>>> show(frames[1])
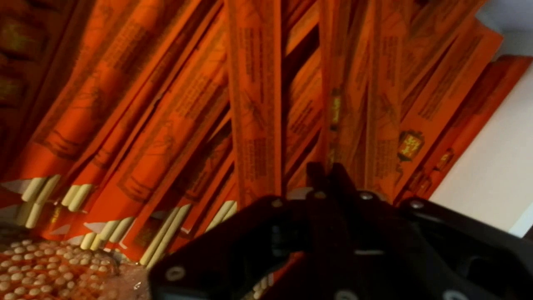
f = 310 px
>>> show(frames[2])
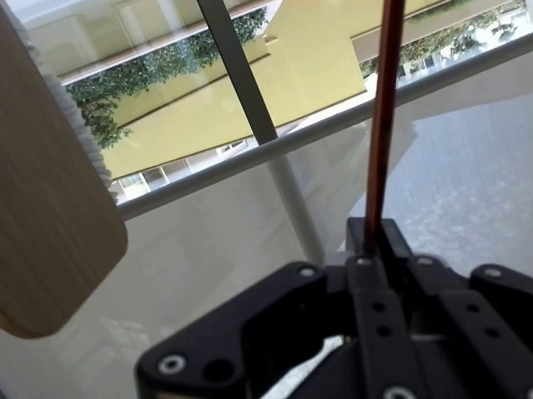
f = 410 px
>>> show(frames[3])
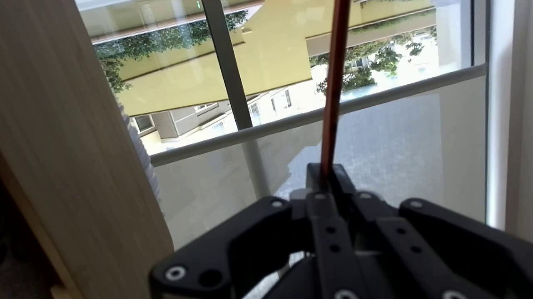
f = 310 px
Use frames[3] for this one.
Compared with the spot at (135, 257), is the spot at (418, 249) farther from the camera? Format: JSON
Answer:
{"estimate": false}
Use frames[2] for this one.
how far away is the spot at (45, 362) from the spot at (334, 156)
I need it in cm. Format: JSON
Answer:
{"estimate_cm": 86.0}
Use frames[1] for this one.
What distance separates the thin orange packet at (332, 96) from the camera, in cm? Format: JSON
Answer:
{"estimate_cm": 15.6}
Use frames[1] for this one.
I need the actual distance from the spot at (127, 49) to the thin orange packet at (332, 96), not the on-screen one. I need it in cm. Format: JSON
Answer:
{"estimate_cm": 10.3}
